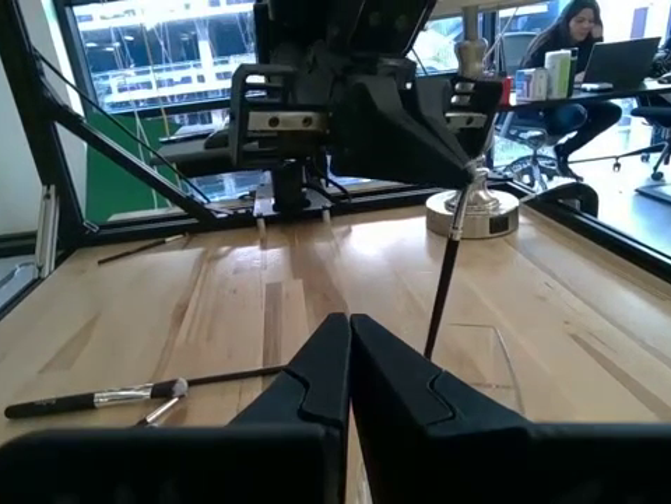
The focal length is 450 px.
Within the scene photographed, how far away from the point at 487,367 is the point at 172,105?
3.506m

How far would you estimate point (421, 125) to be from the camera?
24.7 centimetres

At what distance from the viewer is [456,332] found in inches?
16.63

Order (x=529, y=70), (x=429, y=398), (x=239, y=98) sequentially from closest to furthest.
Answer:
(x=429, y=398) → (x=239, y=98) → (x=529, y=70)

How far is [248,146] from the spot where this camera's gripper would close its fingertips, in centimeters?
17.4

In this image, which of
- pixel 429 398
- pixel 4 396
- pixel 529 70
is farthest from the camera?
pixel 529 70

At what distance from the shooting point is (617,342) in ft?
1.278

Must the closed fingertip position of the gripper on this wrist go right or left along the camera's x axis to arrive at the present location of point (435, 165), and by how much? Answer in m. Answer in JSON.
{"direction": "right", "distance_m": 0.045}

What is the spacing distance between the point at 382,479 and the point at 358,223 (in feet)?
2.130

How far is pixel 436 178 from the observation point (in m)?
0.233

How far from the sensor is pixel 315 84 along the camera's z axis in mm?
268

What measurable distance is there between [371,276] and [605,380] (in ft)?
0.853

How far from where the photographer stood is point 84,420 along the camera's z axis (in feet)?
1.127

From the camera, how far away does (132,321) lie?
1.590 feet

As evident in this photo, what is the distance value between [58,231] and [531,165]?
3306 mm

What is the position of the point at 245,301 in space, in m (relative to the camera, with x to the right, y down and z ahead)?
(-0.102, 0.056, 0.510)

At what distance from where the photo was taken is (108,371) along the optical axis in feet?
1.321

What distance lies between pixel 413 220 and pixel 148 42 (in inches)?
129.01

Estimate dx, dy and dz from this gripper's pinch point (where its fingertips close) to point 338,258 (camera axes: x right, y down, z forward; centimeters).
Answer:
(-0.1, -1.1, 49.4)

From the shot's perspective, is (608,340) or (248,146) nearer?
(248,146)

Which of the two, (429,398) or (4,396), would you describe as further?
(4,396)

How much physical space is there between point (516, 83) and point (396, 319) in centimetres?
257.1

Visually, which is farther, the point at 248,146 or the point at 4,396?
the point at 4,396

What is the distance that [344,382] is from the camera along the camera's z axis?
2.81 inches

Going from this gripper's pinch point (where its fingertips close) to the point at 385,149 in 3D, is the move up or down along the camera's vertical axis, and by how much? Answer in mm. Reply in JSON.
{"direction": "up", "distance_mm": 74}

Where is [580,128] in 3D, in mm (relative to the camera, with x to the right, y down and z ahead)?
(1715, -868, 3260)

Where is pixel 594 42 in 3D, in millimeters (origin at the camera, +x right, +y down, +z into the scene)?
(1584, -1281, 2848)
